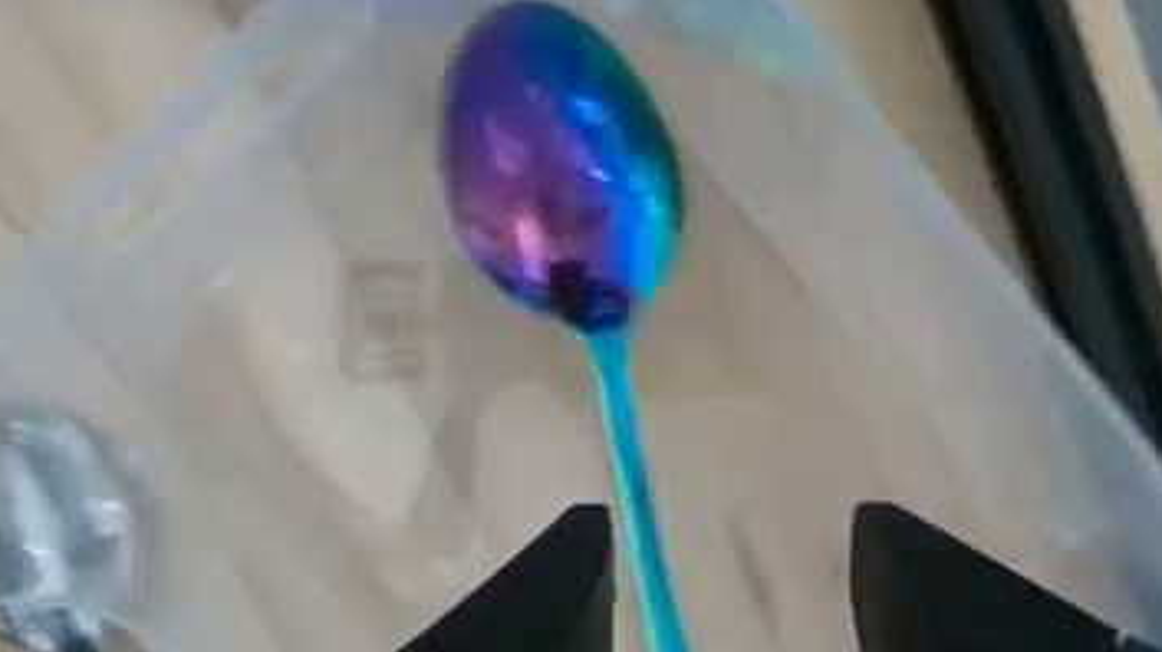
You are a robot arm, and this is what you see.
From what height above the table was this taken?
roughly 22.4 centimetres
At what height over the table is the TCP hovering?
roughly 12.2 centimetres
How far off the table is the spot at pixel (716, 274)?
roughly 0.0 centimetres
